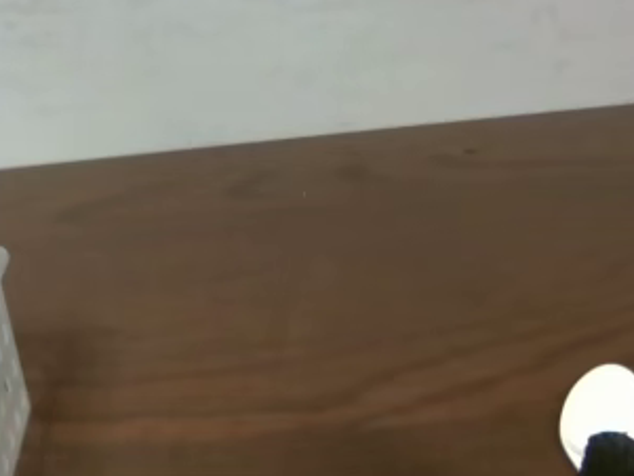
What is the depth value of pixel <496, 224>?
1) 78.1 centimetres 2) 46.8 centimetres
2) 46.8 centimetres
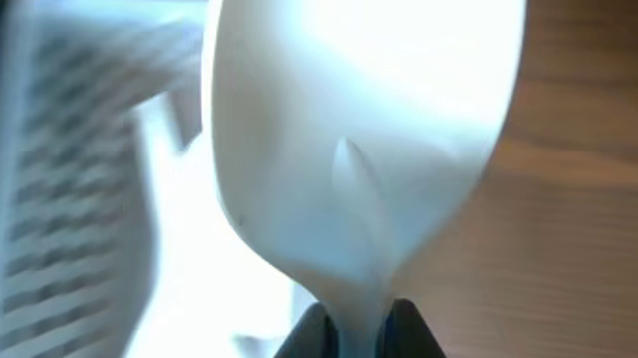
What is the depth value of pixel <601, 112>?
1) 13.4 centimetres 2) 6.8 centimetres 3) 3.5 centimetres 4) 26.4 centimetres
4) 26.4 centimetres
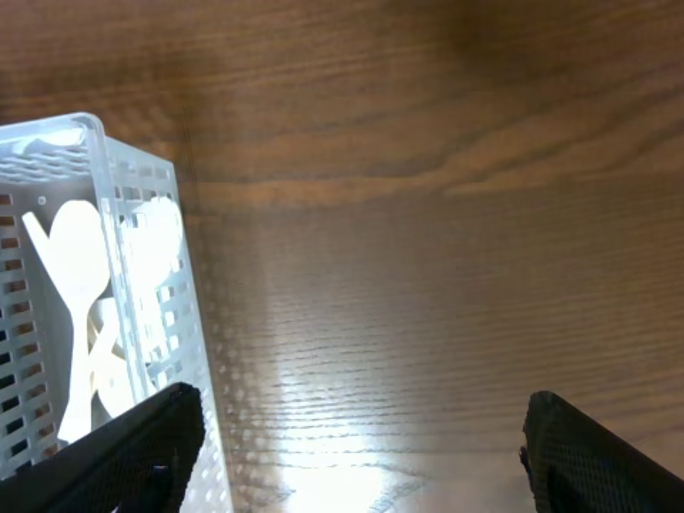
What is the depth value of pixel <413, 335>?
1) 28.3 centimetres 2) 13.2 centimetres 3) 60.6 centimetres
1) 28.3 centimetres
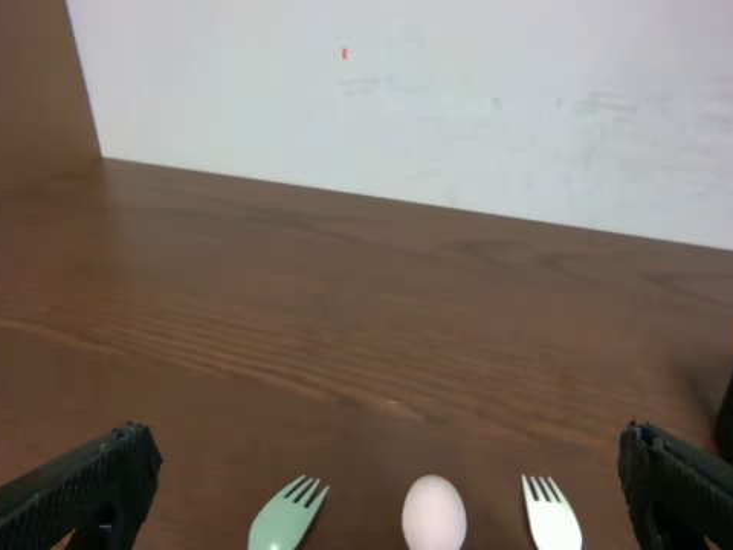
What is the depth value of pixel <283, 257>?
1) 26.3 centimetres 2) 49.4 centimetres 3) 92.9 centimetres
2) 49.4 centimetres
